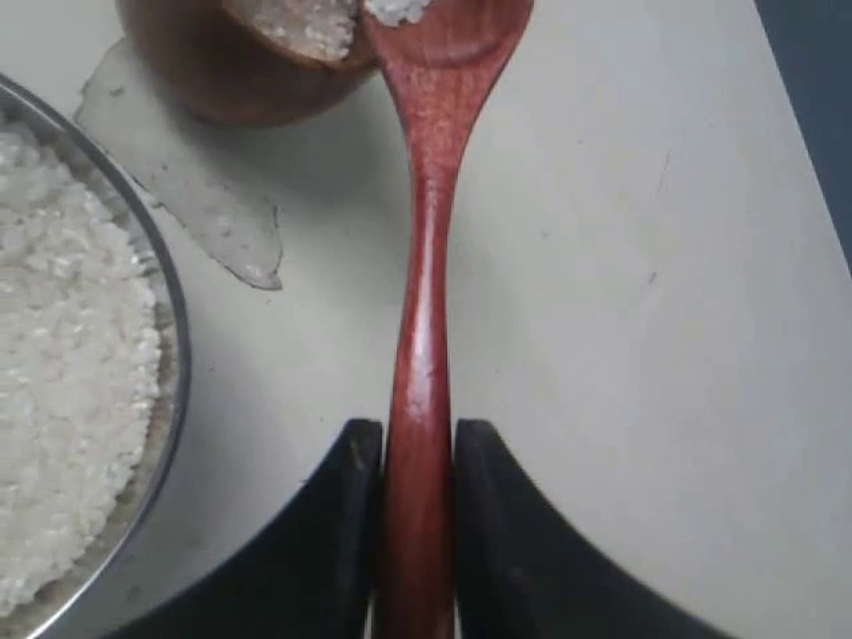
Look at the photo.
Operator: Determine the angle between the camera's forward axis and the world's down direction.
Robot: 35 degrees
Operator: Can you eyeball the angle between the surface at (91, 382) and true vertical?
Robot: 71 degrees
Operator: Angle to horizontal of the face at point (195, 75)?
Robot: 86 degrees
